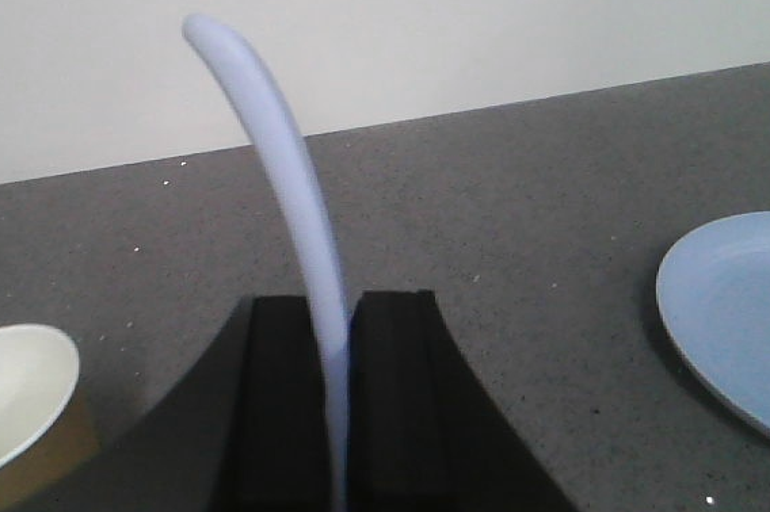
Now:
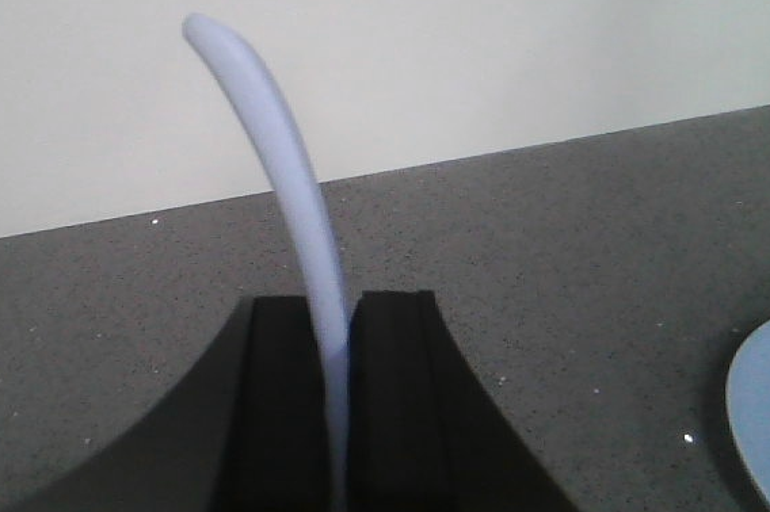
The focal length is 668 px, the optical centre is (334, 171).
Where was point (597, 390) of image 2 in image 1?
[554, 282]
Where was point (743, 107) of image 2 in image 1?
[708, 70]
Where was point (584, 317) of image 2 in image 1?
[549, 231]
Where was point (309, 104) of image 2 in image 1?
[318, 62]
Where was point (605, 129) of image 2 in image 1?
[582, 88]
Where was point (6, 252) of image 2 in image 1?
[54, 188]
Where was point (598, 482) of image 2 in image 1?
[548, 344]
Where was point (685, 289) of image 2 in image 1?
[637, 209]
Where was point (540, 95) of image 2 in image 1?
[523, 56]
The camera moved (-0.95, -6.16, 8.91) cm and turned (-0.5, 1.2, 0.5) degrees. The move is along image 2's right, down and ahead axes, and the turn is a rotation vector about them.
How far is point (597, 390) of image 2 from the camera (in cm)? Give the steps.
Match in image 1: (554, 282)
Lens distortion: small
With the camera's turn undone = (554, 282) rotated by (0.5, -1.2, -0.5) degrees = (539, 273)
Parallax in y = 273 - 390 = -117 px
Pixels from centre = 273 - 171 = 102 px
Depth = (focal length * move down - pixels from centre * move ahead) / parallax = (668 * (-6.16) - 102 * 8.91) / (-117) = (-4114.88 - 908.82) / (-117) = -5023.7 / (-117) = 42.9 cm
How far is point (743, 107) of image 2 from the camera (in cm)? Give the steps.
Match in image 1: (708, 70)
Lens distortion: small
With the camera's turn undone = (708, 70) rotated by (0.5, -1.2, -0.5) degrees = (689, 62)
Parallax in x = 689 - 743 = -54 px
Pixels from centre = 689 - 334 = 355 px
Depth = (focal length * move right - pixels from centre * move ahead) / parallax = (668 * (-0.95) - 355 * 8.91) / (-54) = (-634.6 - 3163.05) / (-54) = -3797.65 / (-54) = 70.3 cm
